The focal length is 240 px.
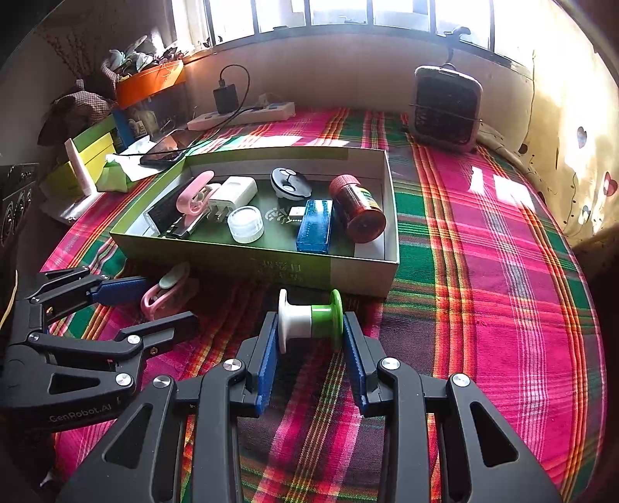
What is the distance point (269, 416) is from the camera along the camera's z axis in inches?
4.14

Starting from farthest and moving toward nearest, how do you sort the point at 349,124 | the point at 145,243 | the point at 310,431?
the point at 349,124
the point at 145,243
the point at 310,431

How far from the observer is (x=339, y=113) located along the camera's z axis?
437 mm

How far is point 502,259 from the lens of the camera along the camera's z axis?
0.520 feet

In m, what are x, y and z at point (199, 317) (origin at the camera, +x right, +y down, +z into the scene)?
(-0.074, 0.040, 0.148)

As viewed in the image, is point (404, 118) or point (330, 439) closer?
point (330, 439)

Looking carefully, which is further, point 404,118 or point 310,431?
point 404,118

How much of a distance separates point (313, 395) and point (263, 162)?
23.2 centimetres

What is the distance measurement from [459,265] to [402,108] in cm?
45.6

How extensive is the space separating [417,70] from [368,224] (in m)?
0.308

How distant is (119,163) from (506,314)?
499 mm

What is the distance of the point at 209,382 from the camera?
0.068 metres

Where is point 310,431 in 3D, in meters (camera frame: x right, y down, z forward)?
(0.001, 0.088, 0.099)

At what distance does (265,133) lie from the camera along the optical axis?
0.372m

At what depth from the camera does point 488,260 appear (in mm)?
159

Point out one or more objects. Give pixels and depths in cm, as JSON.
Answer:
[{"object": "white-and-green spool", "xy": [311, 319], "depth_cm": 11.4}]

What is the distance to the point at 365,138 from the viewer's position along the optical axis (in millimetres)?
332

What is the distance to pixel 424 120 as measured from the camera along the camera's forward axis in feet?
0.953
